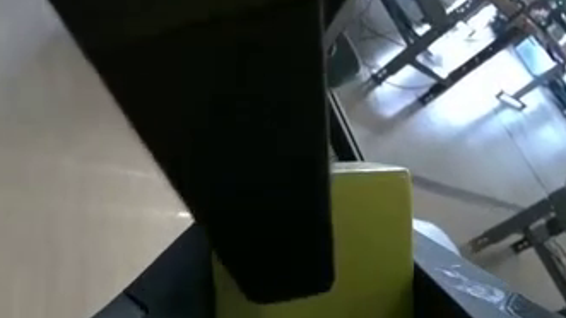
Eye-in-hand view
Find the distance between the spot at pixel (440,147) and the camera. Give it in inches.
133.0 in.
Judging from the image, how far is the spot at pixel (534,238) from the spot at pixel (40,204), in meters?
2.956 m.
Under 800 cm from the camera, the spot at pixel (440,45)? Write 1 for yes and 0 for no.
1
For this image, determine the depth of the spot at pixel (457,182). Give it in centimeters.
327.1 cm.
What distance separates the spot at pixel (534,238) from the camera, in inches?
112.5 in.
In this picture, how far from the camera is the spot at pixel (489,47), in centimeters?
340.3 cm.
